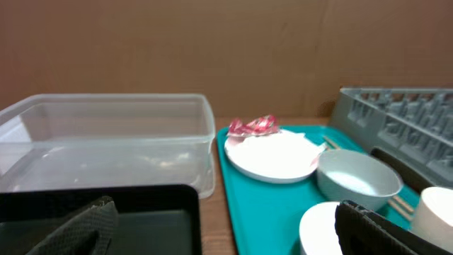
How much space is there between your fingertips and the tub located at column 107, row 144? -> 24.6 centimetres
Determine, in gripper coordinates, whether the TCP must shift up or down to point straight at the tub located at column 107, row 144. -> down
